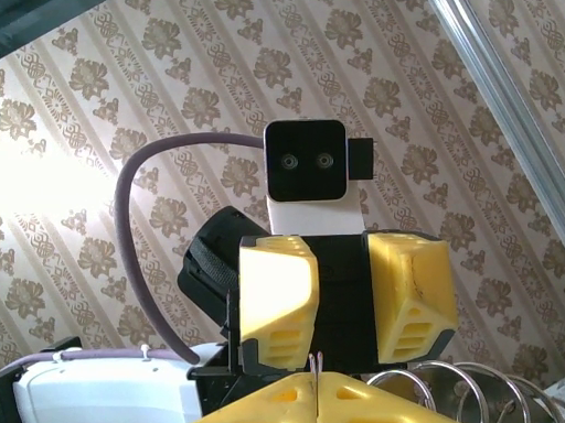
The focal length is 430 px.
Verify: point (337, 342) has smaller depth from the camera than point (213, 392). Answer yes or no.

yes

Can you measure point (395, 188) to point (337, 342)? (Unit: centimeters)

58.4

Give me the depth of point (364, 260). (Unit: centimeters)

20.8

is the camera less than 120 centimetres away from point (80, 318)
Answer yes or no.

yes

